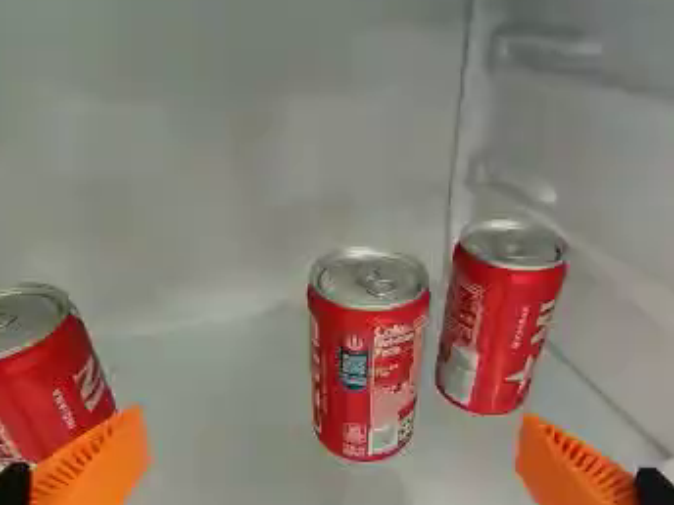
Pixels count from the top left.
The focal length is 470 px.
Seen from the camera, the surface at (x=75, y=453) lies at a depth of 132 millimetres.
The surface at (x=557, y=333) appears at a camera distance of 318 millimetres.
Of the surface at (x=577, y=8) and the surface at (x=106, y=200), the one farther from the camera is the surface at (x=106, y=200).
